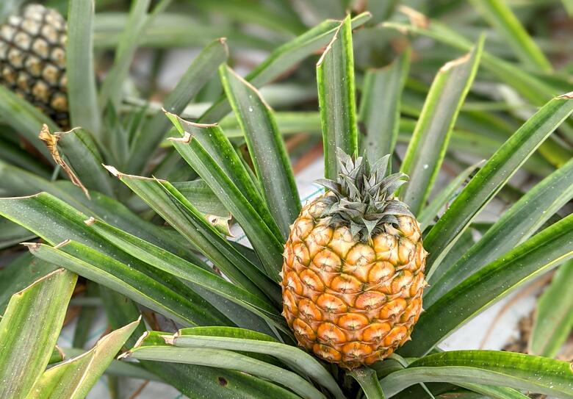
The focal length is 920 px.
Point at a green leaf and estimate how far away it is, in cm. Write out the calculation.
Location: (128, 282)
Endpoints: (26, 244), (229, 323)
Span in pixels = √((229 - 26)² + (323 - 244)²) = 218 px
True span ≈ 18.2 cm
Distance from the camera = focal length × true span / span in pixels = 920 × 18.2 / 218 = 76.8 cm
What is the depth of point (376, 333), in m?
0.778
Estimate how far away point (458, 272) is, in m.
0.859
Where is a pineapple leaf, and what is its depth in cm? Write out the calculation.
Location: (188, 272)
Endpoints: (91, 223), (283, 322)
Span in pixels = √((283 - 91)² + (322 - 223)²) = 216 px
True span ≈ 18.2 cm
Distance from the camera = focal length × true span / span in pixels = 920 × 18.2 / 216 = 77.5 cm
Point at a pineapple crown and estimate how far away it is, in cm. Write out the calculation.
Location: (363, 196)
Endpoints: (337, 157), (397, 224)
Span in pixels = √((397 - 337)² + (224 - 157)²) = 90 px
True span ≈ 7.3 cm
Distance from the camera = focal length × true span / span in pixels = 920 × 7.3 / 90 = 74.6 cm
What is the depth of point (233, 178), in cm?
83.6
